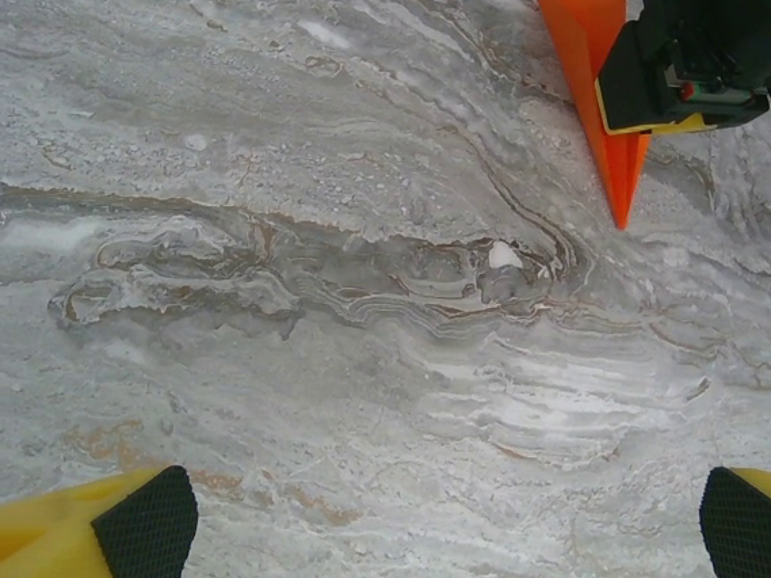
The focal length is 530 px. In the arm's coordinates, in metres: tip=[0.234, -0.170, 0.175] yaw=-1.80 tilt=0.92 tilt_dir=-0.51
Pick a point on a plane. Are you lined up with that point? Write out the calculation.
Plane: at (596, 67)
Where the gripper would land if lowered straight down: (321, 521)
Offset right in the image ≈ 0.142 m
Offset up in the image ≈ 0.270 m
Image right, in the arm's axes = (cos(yaw), sin(yaw)) = (cos(-1.80), sin(-1.80)) = (-0.227, -0.974)
Image up, in the arm's axes = (-sin(yaw), cos(yaw)) = (0.974, -0.227)
Move = offset right × image right + offset up × image up = 0.142 × (-0.227, -0.974) + 0.270 × (0.974, -0.227) = (0.231, -0.200) m
Goal = tip + move = (0.234, -0.170) + (0.231, -0.200) = (0.465, -0.370) m
Length of the move = √(0.231² + (-0.200)²) = 0.306 m
Lined up (within 0.02 m)? 0.306 ≥ 0.02, so no
